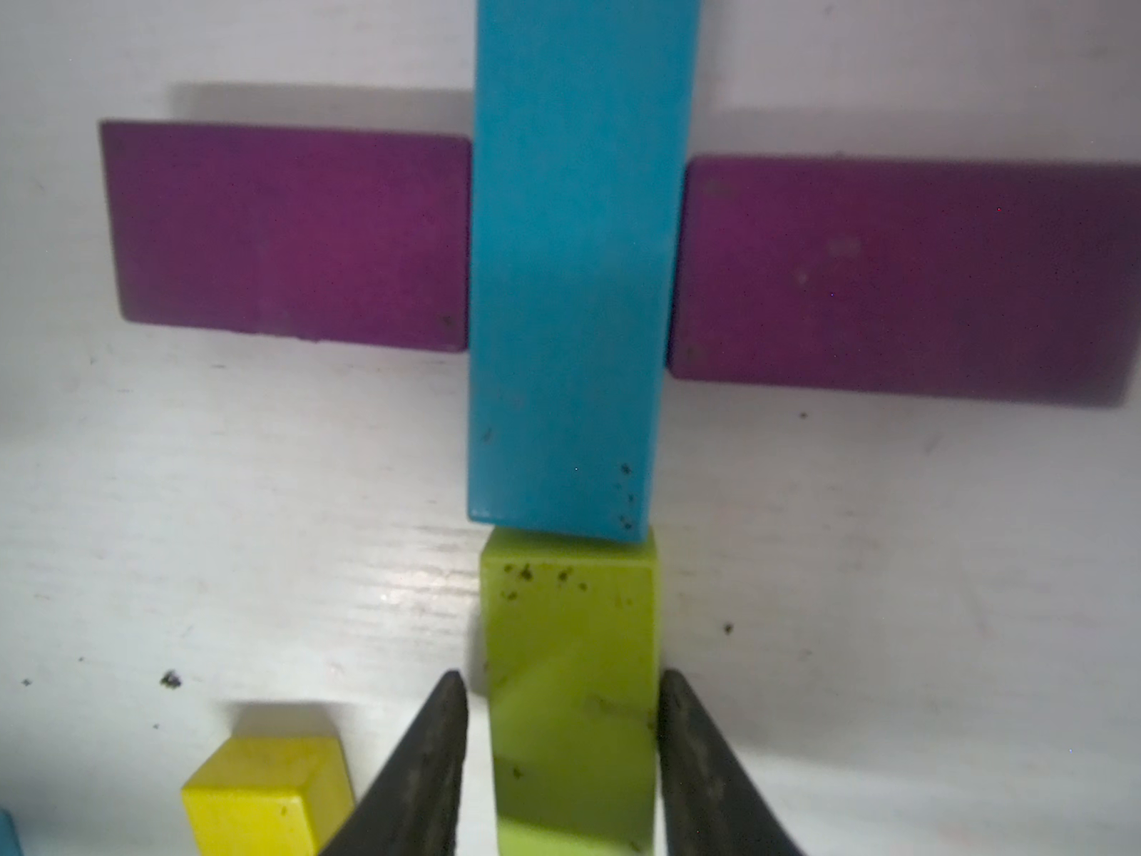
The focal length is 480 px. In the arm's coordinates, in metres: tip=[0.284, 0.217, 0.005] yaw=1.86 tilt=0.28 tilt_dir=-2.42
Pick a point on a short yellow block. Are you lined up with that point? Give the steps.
Short yellow block: at (270, 795)
Going straight down, the gripper lands at: (553, 699)
Gap right in the picture ≈ -0.056 m
Gap up in the picture ≈ -0.019 m
Picture right, in the arm's axes = (cos(yaw), sin(yaw)) = (cos(1.86), sin(1.86)) = (-0.285, 0.958)
Picture up, in the arm's axes = (-sin(yaw), cos(yaw)) = (-0.958, -0.285)
Move = gap right * picture right + gap up * picture up = -0.056 * (-0.285, 0.958) + (-0.019) * (-0.958, -0.285) = (0.034, -0.048) m
New position = tip + move = (0.284, 0.217) + (0.034, -0.048) = (0.318, 0.169) m
Distance to move = sqrt(0.034^2 + (-0.048)^2) = 0.059 m
Lined up (within 0.02 m)? 0.059 >= 0.02, so no
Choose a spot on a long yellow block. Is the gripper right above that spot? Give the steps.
Long yellow block: at (570, 593)
Going straight down, the gripper lands at: (553, 699)
Gap right in the picture ≈ 0.004 m
Gap up in the picture ≈ 0.030 m
Picture right, in the arm's axes = (cos(yaw), sin(yaw)) = (cos(1.86), sin(1.86)) = (-0.285, 0.958)
Picture up, in the arm's axes = (-sin(yaw), cos(yaw)) = (-0.958, -0.285)
Move = gap right * picture right + gap up * picture up = 0.004 * (-0.285, 0.958) + 0.030 * (-0.958, -0.285) = (-0.030, -0.005) m
New position = tip + move = (0.284, 0.217) + (-0.030, -0.005) = (0.254, 0.212) m
Distance to move = sqrt((-0.030)^2 + (-0.005)^2) = 0.030 m
Lined up (within 0.02 m)? 0.030 >= 0.02, so no
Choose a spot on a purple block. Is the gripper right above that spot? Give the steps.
Purple block: at (299, 233)
Going straight down, the gripper lands at: (553, 699)
Gap right in the picture ≈ -0.036 m
Gap up in the picture ≈ 0.080 m
Picture right, in the arm's axes = (cos(yaw), sin(yaw)) = (cos(1.86), sin(1.86)) = (-0.285, 0.958)
Picture up, in the arm's axes = (-sin(yaw), cos(yaw)) = (-0.958, -0.285)
Move = gap right * picture right + gap up * picture up = -0.036 * (-0.285, 0.958) + 0.080 * (-0.958, -0.285) = (-0.066, -0.057) m
New position = tip + move = (0.284, 0.217) + (-0.066, -0.057) = (0.218, 0.160) m
Distance to move = sqrt((-0.066)^2 + (-0.057)^2) = 0.087 m
Lined up (within 0.02 m)? 0.087 >= 0.02, so no
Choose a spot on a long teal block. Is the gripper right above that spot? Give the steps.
Long teal block: at (583, 66)
Going straight down, the gripper lands at: (553, 699)
Gap right in the picture ≈ 0.005 m
Gap up in the picture ≈ 0.098 m
Picture right, in the arm's axes = (cos(yaw), sin(yaw)) = (cos(1.86), sin(1.86)) = (-0.285, 0.958)
Picture up, in the arm's axes = (-sin(yaw), cos(yaw)) = (-0.958, -0.285)
Move = gap right * picture right + gap up * picture up = 0.005 * (-0.285, 0.958) + 0.098 * (-0.958, -0.285) = (-0.095, -0.023) m
New position = tip + move = (0.284, 0.217) + (-0.095, -0.023) = (0.189, 0.194) m
Distance to move = sqrt((-0.095)^2 + (-0.023)^2) = 0.098 m
Lined up (within 0.02 m)? 0.098 >= 0.02, so no
